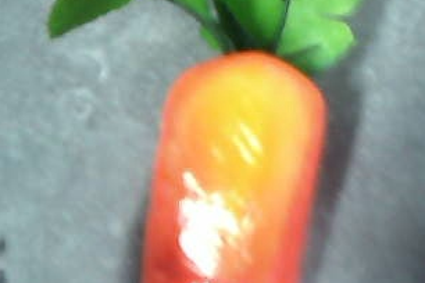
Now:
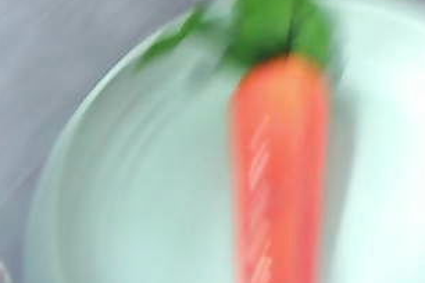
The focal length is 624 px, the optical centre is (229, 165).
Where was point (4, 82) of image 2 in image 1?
out of view
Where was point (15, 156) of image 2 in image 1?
out of view
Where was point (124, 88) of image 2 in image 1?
out of view
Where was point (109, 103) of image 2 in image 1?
out of view
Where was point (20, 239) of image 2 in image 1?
out of view
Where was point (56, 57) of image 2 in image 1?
out of view
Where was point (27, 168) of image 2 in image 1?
out of view
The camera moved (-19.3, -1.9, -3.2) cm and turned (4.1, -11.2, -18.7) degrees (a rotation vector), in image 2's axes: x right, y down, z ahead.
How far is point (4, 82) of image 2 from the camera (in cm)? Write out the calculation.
Same point in image 1: out of view, so can't triangulate
Depth ≈ 31.1 cm
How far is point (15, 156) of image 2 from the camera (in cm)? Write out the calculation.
Same point in image 1: out of view, so can't triangulate
Depth ≈ 29.4 cm
